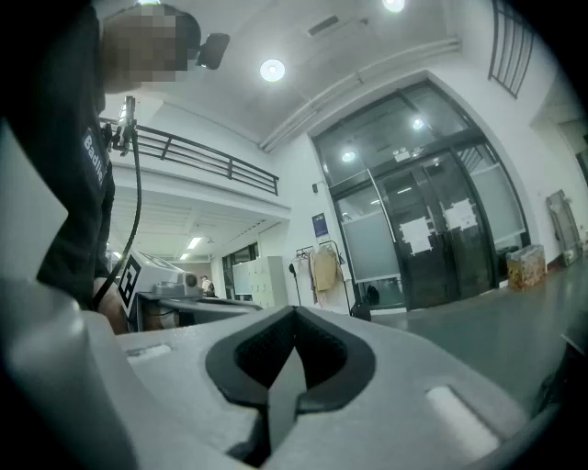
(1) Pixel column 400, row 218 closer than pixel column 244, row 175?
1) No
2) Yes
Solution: 2
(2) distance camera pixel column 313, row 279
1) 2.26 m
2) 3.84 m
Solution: 1
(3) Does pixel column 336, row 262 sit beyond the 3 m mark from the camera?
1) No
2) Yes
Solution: 1
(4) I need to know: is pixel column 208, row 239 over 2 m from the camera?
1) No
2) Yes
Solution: 2
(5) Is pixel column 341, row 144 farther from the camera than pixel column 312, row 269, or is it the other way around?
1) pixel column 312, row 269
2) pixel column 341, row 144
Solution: 2
